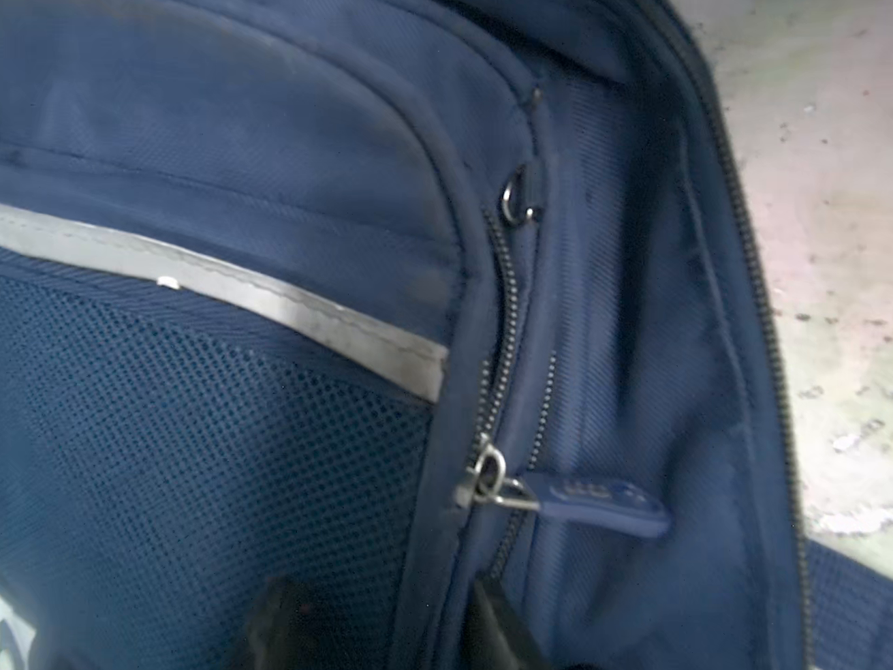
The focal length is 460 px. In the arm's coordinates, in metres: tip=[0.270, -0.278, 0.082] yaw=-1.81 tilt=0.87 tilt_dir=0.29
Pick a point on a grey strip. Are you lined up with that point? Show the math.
Grey strip: pixel (384, 348)
Going straight down, the gripper lands at: (375, 593)
Offset right in the image: about 0.012 m
Offset up in the image: about 0.043 m
Image right, in the arm's axes = (cos(yaw), sin(yaw)) = (cos(-1.81), sin(-1.81)) = (-0.237, -0.972)
Image up, in the arm's axes = (-sin(yaw), cos(yaw)) = (0.972, -0.237)
Move = offset right * image right + offset up * image up = 0.012 * (-0.237, -0.972) + 0.043 * (0.972, -0.237) = (0.039, -0.022) m
Target = tip + move = (0.270, -0.278) + (0.039, -0.022) = (0.309, -0.300) m
Distance to move = sqrt(0.039^2 + (-0.022)^2) = 0.045 m
Lined up (within 0.02 m)? 0.045 >= 0.02, so no
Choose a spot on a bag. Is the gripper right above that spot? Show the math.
Bag: pixel (321, 302)
Going straight down, the gripper lands at: (375, 593)
Offset right in the image: about 0.001 m
Offset up in the image: about 0.052 m
Image right, in the arm's axes = (cos(yaw), sin(yaw)) = (cos(-1.81), sin(-1.81)) = (-0.237, -0.972)
Image up, in the arm's axes = (-sin(yaw), cos(yaw)) = (0.972, -0.237)
Move = offset right * image right + offset up * image up = 0.001 * (-0.237, -0.972) + 0.052 * (0.972, -0.237) = (0.050, -0.013) m
Target = tip + move = (0.270, -0.278) + (0.050, -0.013) = (0.320, -0.291) m
Distance to move = sqrt(0.050^2 + (-0.013)^2) = 0.052 m
Lined up (within 0.02 m)? 0.052 >= 0.02, so no
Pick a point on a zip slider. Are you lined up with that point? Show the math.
Zip slider: pixel (611, 504)
Going straight down, the gripper lands at: (375, 593)
Offset right in the image: about 0.044 m
Offset up in the image: about 0.016 m
Image right, in the arm's axes = (cos(yaw), sin(yaw)) = (cos(-1.81), sin(-1.81)) = (-0.237, -0.972)
Image up, in the arm's axes = (-sin(yaw), cos(yaw)) = (0.972, -0.237)
Move = offset right * image right + offset up * image up = 0.044 * (-0.237, -0.972) + 0.016 * (0.972, -0.237) = (0.005, -0.047) m
Target = tip + move = (0.270, -0.278) + (0.005, -0.047) = (0.275, -0.325) m
Distance to move = sqrt(0.005^2 + (-0.047)^2) = 0.047 m
Lined up (within 0.02 m)? 0.047 >= 0.02, so no
